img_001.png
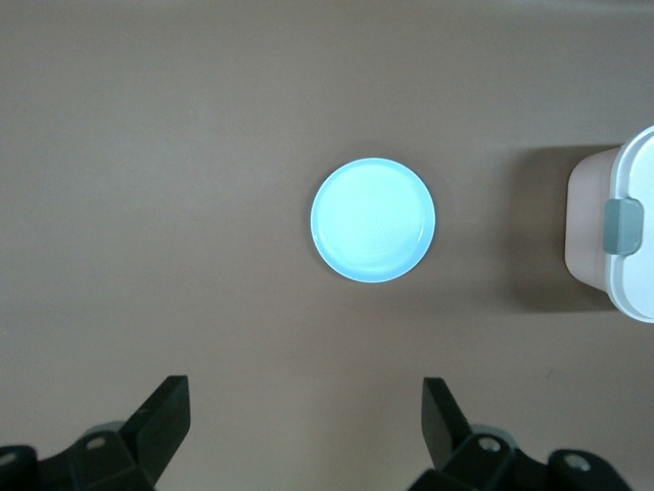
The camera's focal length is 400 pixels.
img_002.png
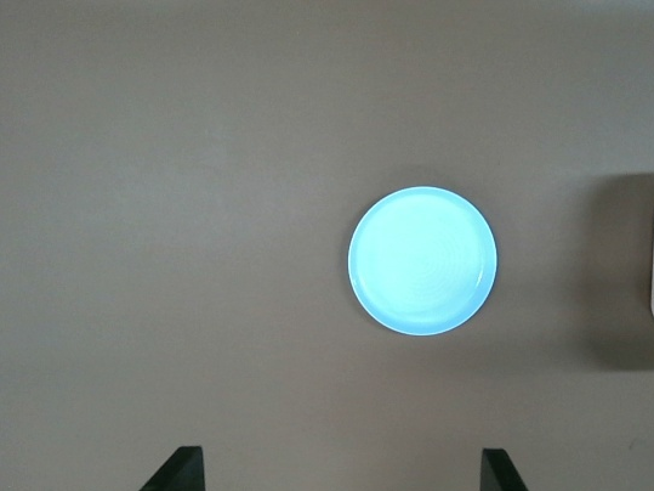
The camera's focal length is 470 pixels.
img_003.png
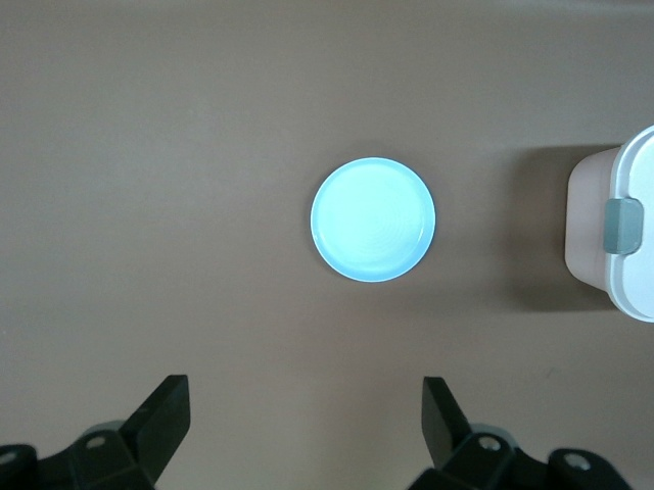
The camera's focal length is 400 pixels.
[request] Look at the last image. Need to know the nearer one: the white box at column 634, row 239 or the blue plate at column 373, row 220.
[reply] the white box
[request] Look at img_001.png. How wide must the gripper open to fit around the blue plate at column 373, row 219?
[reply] roughly 0.19m
